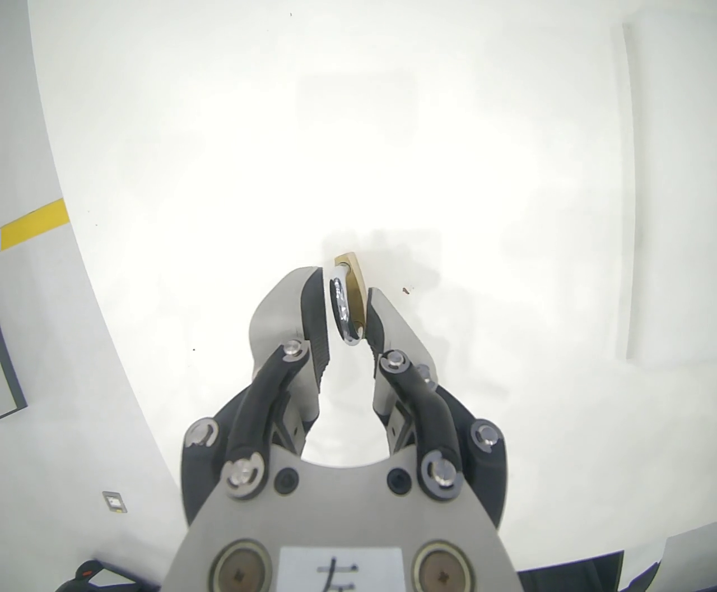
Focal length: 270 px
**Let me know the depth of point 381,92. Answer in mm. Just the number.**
143

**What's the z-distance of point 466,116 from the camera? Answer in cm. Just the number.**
14.0

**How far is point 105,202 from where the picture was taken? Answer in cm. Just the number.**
17.6

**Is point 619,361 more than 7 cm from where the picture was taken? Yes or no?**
Yes

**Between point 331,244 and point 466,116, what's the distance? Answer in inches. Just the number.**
4.0

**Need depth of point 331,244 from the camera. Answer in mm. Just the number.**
164

